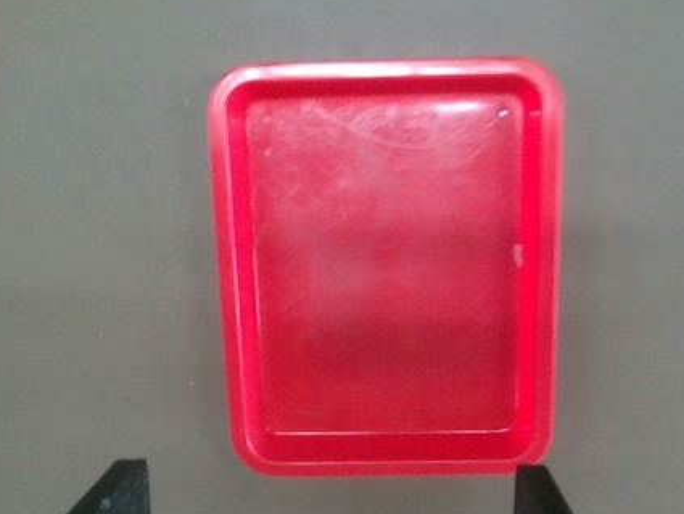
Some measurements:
tool-frame planar fingertip move to the plain red tray seen at [387, 192] - right 2.0 cm, then up 6.7 cm
